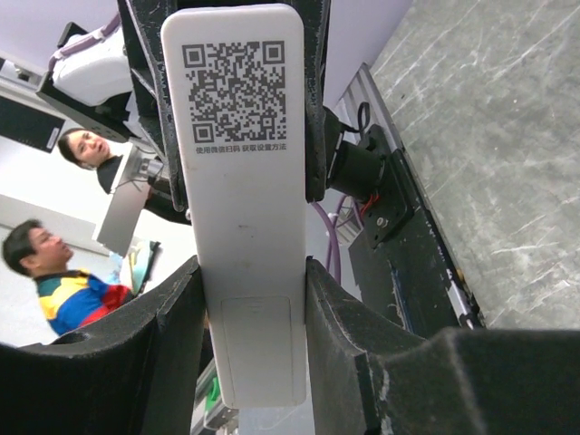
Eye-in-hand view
Measured in 3D, the distance from point (359, 272) to point (143, 199) is 78.9 cm.
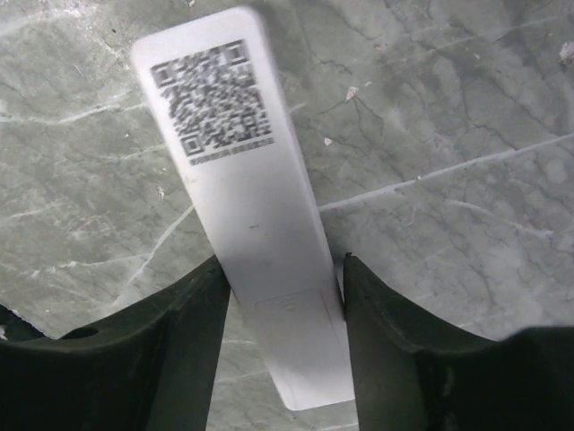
Measured in 3D, the distance from point (56, 250) to point (58, 33) is 7.9 cm.
